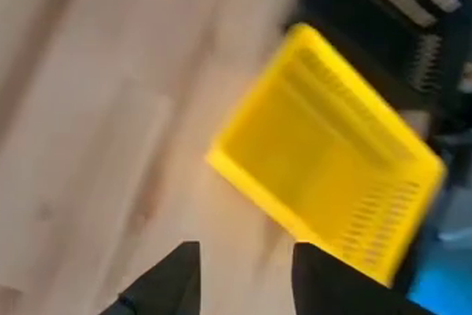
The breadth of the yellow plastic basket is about 15.7 cm.
